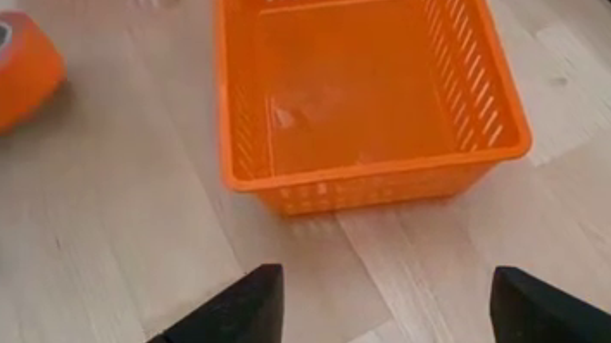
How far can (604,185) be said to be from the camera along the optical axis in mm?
250

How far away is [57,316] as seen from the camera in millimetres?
242

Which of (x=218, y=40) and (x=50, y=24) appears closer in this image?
(x=218, y=40)

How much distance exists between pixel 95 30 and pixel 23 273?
0.139m

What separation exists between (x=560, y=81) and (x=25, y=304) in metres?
0.272

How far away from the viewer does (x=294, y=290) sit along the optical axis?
9.39 inches

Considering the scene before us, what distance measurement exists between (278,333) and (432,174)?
0.126 meters

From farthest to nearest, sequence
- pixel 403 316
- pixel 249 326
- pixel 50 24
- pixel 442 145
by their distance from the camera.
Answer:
pixel 50 24 > pixel 442 145 > pixel 403 316 > pixel 249 326

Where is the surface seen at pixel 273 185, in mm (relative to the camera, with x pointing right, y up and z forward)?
(-11, -5, 198)

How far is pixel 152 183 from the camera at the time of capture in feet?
0.883

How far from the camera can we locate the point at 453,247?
242mm

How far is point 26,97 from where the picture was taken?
0.258 metres

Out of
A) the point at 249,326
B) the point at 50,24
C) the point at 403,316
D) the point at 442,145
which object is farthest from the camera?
the point at 50,24

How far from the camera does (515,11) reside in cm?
30.4

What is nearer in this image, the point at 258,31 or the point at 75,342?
the point at 75,342

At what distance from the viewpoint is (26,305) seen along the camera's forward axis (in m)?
0.245

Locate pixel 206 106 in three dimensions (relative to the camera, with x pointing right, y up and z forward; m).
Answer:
(-0.049, 0.033, 0.289)

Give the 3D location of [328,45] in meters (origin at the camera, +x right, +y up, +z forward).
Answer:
(0.013, 0.066, 0.300)

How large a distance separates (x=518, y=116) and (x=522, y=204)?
0.197 ft

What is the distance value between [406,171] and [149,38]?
18.0 cm

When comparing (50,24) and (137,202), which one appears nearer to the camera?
(137,202)

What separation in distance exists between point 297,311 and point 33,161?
150 millimetres

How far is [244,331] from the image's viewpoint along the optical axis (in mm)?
78
